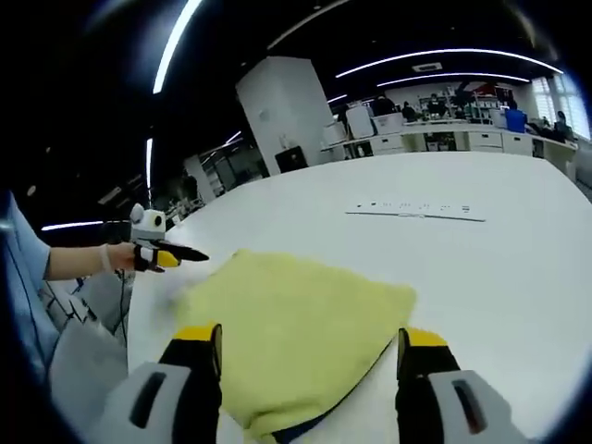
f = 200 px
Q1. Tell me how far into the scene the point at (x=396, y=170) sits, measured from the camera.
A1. 57.4 cm

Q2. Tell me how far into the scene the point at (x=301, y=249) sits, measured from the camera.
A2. 35.2 cm

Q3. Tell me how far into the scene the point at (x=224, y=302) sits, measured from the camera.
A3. 27.8 cm

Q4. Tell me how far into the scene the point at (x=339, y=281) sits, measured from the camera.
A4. 23.6 cm

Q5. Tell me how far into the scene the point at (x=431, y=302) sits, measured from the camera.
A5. 16.5 cm

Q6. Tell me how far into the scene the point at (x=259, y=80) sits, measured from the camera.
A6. 223.0 cm

